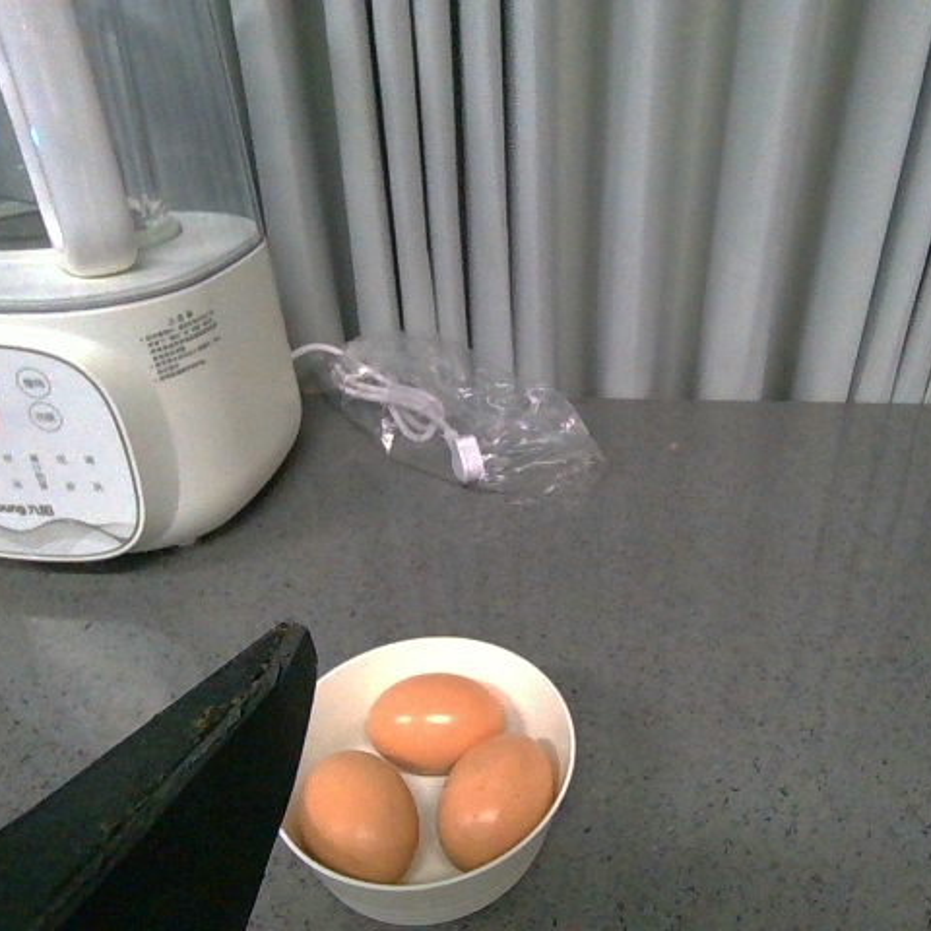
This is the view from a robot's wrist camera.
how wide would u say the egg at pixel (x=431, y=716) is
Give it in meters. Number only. 0.049
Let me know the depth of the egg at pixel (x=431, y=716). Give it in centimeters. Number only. 32.0
